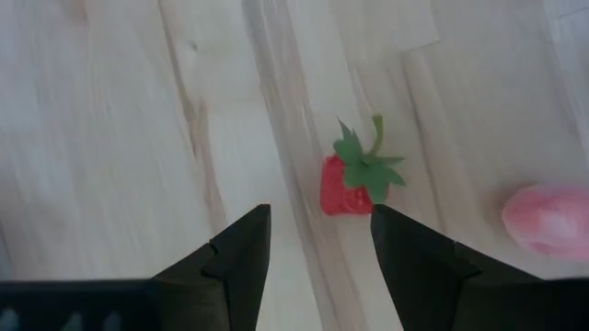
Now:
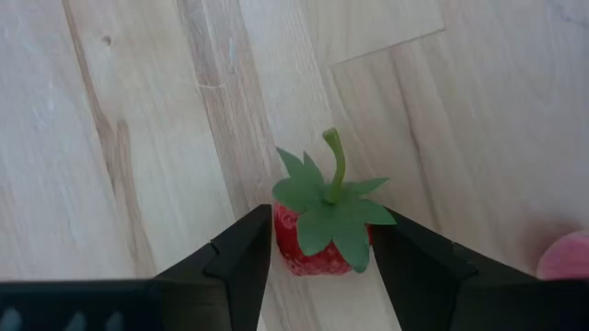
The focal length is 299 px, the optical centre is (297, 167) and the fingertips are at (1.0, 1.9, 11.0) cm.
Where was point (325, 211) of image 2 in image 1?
[362, 168]
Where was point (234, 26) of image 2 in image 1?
[286, 37]
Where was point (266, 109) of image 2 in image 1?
[308, 94]
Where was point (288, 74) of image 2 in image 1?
[325, 70]
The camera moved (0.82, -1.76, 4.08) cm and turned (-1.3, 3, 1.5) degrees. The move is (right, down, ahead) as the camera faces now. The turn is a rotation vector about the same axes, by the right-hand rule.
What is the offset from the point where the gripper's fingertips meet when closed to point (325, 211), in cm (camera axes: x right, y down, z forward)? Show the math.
Match in image 1: (362, 168)
Lens distortion: small
Without the rotation = (362, 168) rotated by (1.3, -3, -1.5) degrees = (346, 160)
Shift in y = 160 - 211 = -51 px
Pixels from centre = 160 - 167 = -7 px
Depth = (focal length * move down - pixels from centre * move ahead) / shift = (299 * (-1.76) - (-7) * 4.08) / (-51) = (-526.24 - (-28.56)) / (-51) = -497.68 / (-51) = 9.8 cm
Right of the camera = (x - centre x) * depth / focal length = (325 - 297) * 9.8 / 299 = 0.9 cm
Down from the camera = (y - centre y) * depth / focal length = (211 - 167) * 9.8 / 299 = 1.4 cm
Offset = (right, down, depth) - fingertips = (0.9, 1.4, 9.8) - (1.0, 1.9, 11.0) = (-0.1, -0.5, -1.2) cm
Between the fingers? yes
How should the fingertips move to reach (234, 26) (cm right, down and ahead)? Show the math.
Match in image 1: (286, 37)
Lens distortion: small
Without the rotation = (286, 37) rotated by (1.3, -3, -1.5) degrees = (267, 29)
Shift in x = 267 - 234 = 33 px
Pixels from centre = 267 - 297 = -30 px
Depth = (focal length * move right - pixels from centre * move ahead) / shift = (299 * 0.82 - (-30) * 4.08) / 33 = (245.18 - (-122.4)) / 33 = 367.58 / 33 = 11.1 cm
Right of the camera = (x - centre x) * depth / focal length = (234 - 297) * 11.1 / 299 = -2.3 cm
Down from the camera = (y - centre y) * depth / focal length = (26 - 167) * 11.1 / 299 = -5.2 cm
Offset = (right, down, depth) - fingertips = (-2.3, -5.2, 11.1) - (1.0, 1.9, 11.0) = (-3.3, -7.1, 0.1) cm
Between the fingers? no
